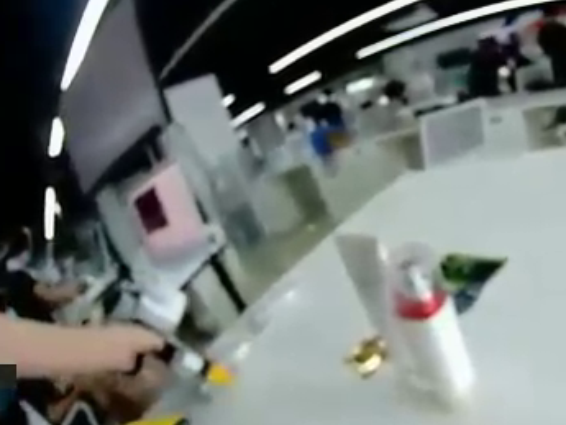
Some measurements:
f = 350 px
1. I need the actual distance from pixel (219,304) to pixel (118,347), not the on-screen one. [millimeters]
Roughly 1819 mm.
2. Estimate how far pixel (251,309) lies from pixel (470,140) in the physical scene. [millimeters]
Roughly 1644 mm.
3. Work out how far pixel (118,347) is from the camera's viewpoint. [millimeters]
Roughly 417 mm.
4. Depth estimate for pixel (488,325), please. [millimeters]
Roughly 341 mm.
